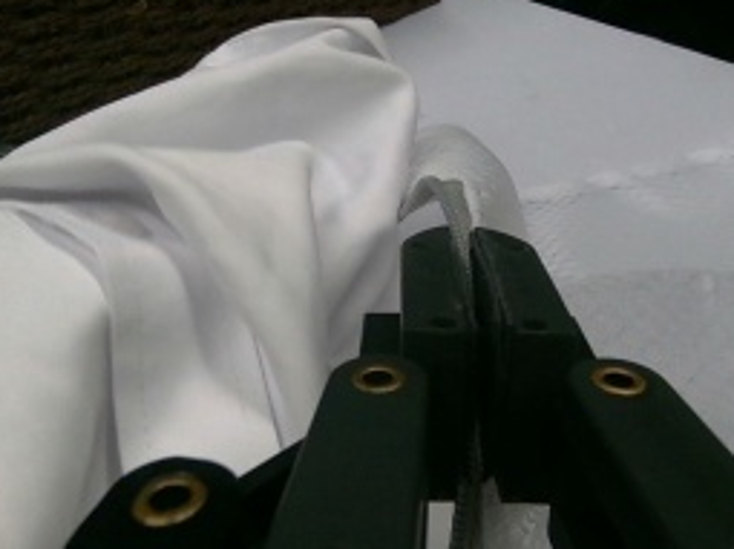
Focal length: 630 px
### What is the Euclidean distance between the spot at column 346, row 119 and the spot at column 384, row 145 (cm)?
1.5

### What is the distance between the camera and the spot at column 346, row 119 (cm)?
17.8

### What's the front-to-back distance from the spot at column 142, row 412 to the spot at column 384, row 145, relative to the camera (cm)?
3.6

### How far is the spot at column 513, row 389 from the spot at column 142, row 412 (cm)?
8.8

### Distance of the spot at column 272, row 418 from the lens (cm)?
14.1

